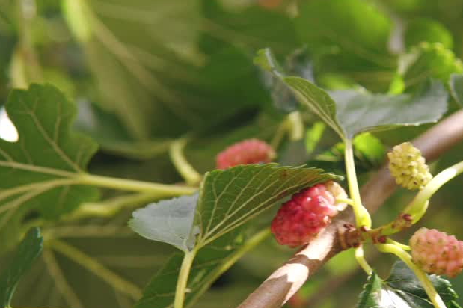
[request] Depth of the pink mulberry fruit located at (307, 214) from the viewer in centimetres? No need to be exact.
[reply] 17
